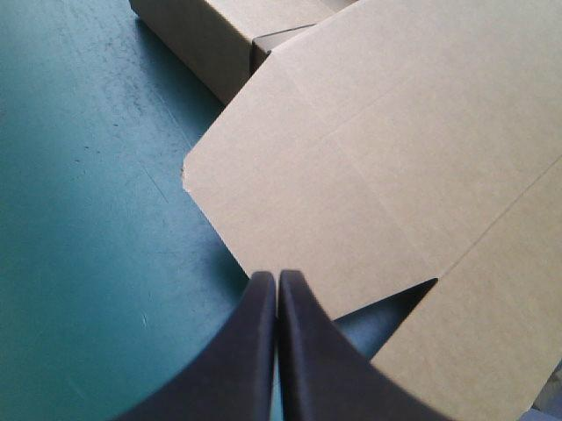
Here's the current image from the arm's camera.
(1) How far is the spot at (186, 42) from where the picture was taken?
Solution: Around 0.363m.
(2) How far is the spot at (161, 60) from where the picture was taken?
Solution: Around 0.389m.
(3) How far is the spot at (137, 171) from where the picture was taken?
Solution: Around 0.336m.
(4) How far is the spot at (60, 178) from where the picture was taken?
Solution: Around 0.328m.
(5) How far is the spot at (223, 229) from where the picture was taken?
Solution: Around 0.242m.
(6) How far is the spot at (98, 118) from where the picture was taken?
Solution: Around 0.355m.
